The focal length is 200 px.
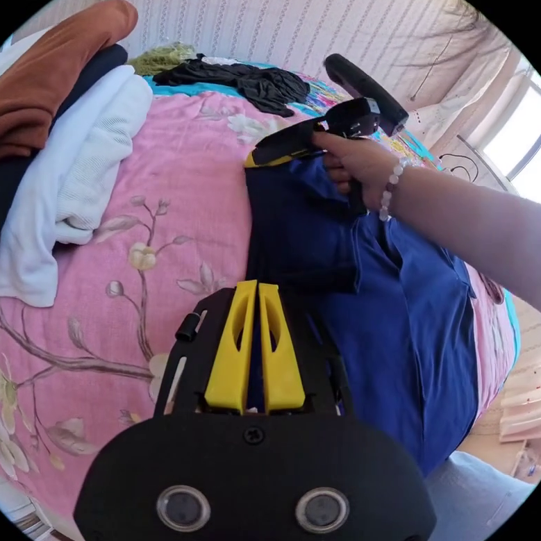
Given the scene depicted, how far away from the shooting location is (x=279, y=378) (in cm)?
6.5

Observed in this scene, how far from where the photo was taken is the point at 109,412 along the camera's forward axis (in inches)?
3.89

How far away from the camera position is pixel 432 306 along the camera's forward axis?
256 millimetres

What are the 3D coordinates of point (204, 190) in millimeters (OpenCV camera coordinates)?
(-82, -102, 228)

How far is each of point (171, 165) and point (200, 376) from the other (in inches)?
10.97

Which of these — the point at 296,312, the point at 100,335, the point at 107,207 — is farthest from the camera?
the point at 107,207

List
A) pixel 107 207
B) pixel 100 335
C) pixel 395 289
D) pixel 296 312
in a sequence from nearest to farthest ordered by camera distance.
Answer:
pixel 296 312
pixel 100 335
pixel 107 207
pixel 395 289

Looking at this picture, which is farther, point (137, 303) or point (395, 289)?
point (395, 289)

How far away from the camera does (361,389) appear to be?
0.169 meters

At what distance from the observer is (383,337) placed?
20.3cm

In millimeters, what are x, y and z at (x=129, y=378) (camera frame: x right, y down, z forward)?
(-114, 86, 117)

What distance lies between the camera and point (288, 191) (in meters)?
0.261

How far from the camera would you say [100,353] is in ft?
0.377

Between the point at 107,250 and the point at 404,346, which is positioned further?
the point at 404,346

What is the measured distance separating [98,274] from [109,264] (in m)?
0.015

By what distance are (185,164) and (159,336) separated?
0.763 ft

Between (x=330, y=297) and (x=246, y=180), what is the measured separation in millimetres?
192

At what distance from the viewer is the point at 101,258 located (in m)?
0.150

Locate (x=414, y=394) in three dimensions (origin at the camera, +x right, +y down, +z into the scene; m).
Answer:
(0.192, 0.158, 0.183)

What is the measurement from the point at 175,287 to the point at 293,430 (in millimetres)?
151

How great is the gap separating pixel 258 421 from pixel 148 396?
0.130 m

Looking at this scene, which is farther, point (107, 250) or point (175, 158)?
point (175, 158)

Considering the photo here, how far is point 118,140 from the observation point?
17.7cm
